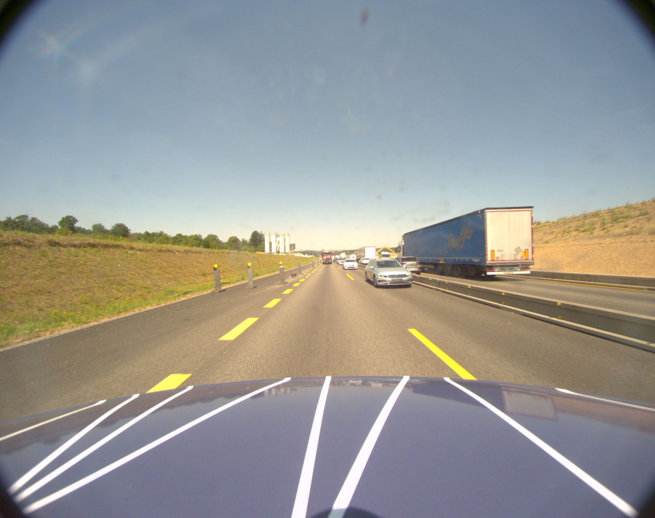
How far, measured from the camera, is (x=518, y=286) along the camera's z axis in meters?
11.4

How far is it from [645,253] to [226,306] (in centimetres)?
4498

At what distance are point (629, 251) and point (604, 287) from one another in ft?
105

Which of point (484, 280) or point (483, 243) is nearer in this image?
point (483, 243)

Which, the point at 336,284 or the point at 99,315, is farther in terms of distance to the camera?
the point at 336,284

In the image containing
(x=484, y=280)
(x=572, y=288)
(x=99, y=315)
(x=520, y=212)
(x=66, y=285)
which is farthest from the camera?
(x=484, y=280)

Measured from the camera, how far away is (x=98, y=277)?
36.8 feet

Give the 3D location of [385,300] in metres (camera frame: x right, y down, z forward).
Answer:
(2.20, 1.49, 8.94)

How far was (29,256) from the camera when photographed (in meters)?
9.95

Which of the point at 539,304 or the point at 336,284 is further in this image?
the point at 336,284

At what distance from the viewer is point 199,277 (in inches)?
712

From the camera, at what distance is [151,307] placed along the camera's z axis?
9568mm

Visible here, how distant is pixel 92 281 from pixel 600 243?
182 ft

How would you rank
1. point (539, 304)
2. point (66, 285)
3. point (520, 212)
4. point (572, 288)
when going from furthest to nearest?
point (520, 212)
point (572, 288)
point (66, 285)
point (539, 304)

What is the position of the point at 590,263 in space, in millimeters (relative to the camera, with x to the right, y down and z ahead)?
(35191, 307, 30909)

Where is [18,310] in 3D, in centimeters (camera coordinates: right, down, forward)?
(-998, 158, 740)

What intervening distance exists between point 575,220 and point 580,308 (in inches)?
2439

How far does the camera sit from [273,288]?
13.5m

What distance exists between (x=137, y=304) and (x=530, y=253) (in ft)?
62.2

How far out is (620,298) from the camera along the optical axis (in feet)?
26.4

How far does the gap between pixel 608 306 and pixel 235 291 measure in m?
14.8

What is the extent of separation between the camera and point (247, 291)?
12.7m

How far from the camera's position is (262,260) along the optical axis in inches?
1625
